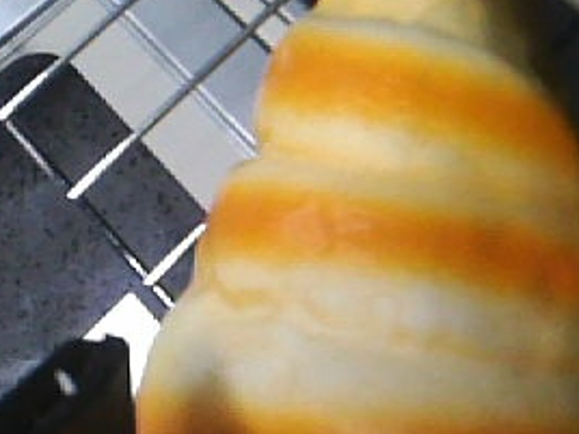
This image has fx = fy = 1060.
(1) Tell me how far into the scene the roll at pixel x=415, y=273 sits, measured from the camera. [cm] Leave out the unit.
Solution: 13.0
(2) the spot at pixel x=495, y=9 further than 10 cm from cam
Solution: yes
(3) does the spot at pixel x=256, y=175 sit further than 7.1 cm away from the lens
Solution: yes
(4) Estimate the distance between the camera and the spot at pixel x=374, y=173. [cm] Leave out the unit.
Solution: 14.2
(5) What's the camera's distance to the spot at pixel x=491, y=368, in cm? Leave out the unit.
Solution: 12.4
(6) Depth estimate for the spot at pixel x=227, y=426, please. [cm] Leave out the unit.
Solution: 13.0
